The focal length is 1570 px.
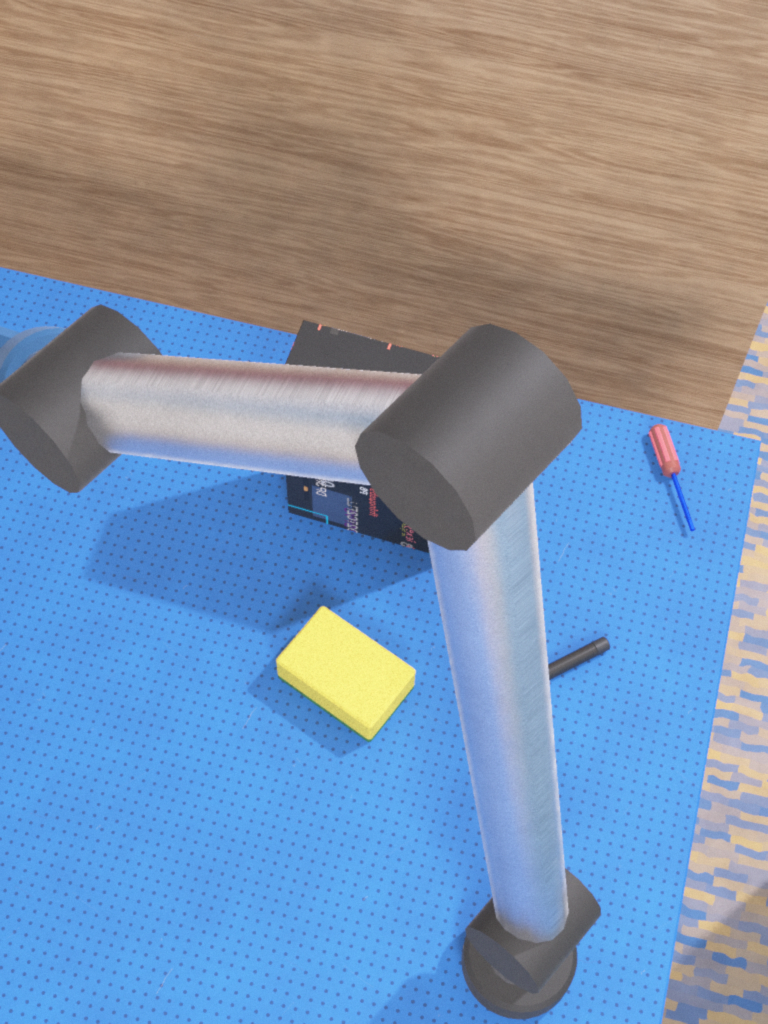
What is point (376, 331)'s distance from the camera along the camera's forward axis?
2.06m

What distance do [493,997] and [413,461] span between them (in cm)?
66.9

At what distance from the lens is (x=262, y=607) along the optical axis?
136.9 centimetres

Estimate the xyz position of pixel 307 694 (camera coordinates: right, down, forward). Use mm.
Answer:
(-64, 153, 1318)

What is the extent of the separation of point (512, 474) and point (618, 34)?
100.3 centimetres

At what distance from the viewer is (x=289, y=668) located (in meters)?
1.30

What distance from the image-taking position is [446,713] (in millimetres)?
1325

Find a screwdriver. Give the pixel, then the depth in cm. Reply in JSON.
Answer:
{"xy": [668, 462], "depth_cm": 142.7}

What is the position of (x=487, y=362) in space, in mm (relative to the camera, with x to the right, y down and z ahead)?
(43, -62, 649)

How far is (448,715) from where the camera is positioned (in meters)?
1.32

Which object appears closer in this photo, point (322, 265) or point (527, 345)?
point (527, 345)

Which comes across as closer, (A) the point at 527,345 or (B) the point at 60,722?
(A) the point at 527,345

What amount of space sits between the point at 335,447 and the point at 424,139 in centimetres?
111.0

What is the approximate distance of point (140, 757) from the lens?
1301 mm

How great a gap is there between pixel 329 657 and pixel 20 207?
98.1 centimetres

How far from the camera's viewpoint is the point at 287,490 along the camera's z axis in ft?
4.52

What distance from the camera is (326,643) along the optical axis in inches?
51.71

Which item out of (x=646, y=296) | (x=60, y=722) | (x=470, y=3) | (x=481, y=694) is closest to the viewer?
(x=481, y=694)
